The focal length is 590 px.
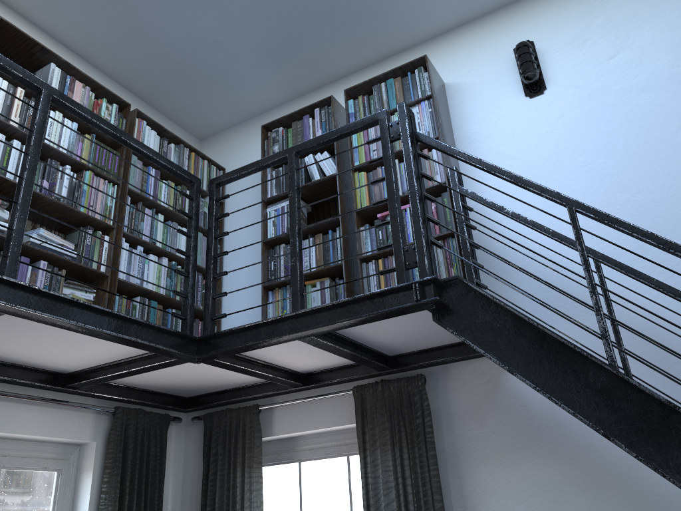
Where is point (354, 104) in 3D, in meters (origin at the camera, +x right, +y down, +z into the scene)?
(0.08, -0.78, 3.62)

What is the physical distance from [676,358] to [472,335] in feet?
3.43

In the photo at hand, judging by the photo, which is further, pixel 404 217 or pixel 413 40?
pixel 413 40

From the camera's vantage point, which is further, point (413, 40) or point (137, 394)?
point (413, 40)

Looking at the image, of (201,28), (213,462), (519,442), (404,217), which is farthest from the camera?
(201,28)

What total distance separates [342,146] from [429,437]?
68.9 inches

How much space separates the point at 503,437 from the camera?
8.97 ft

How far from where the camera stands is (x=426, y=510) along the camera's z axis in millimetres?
2670

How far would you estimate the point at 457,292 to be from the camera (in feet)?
7.19

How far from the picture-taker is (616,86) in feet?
10.1

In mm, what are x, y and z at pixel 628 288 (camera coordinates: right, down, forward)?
(1187, 233, 2426)

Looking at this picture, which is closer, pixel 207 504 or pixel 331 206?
pixel 207 504

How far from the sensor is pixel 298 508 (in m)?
3.28

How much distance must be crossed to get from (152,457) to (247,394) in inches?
24.1

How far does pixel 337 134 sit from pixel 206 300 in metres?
0.97

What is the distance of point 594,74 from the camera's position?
3.17 m

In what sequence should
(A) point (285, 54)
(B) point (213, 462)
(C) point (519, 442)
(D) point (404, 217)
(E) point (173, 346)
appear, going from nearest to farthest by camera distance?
(E) point (173, 346), (C) point (519, 442), (D) point (404, 217), (B) point (213, 462), (A) point (285, 54)

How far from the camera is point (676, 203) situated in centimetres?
272

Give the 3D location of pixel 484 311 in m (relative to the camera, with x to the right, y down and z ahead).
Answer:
(0.52, 0.29, 2.11)

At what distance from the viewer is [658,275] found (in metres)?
2.65

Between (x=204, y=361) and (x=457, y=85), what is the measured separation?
2.20m

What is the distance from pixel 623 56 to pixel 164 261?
283 cm

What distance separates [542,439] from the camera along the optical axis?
2647 mm
